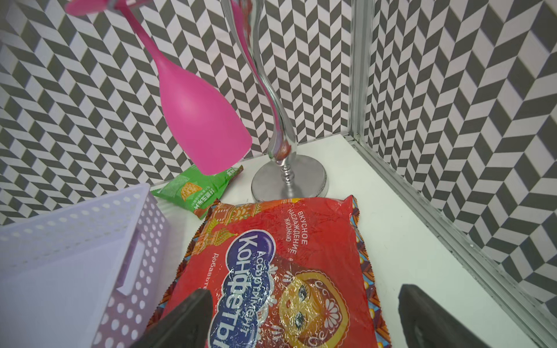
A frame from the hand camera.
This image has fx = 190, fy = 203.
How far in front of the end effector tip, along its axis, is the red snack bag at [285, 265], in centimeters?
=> About 9.4 cm.
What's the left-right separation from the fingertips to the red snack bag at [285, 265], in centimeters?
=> 1.0 cm to the left.
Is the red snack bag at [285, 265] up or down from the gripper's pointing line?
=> Down.
